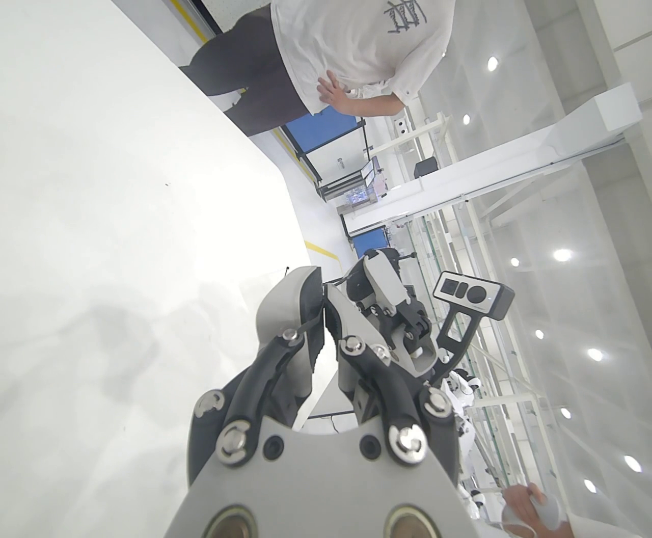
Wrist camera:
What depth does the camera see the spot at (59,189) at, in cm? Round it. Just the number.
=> 17
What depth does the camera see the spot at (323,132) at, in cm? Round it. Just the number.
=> 264
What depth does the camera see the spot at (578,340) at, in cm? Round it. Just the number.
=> 270
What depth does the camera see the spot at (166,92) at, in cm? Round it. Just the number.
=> 31
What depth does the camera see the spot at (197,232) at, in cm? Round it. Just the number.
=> 30
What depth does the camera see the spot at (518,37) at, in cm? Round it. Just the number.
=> 224
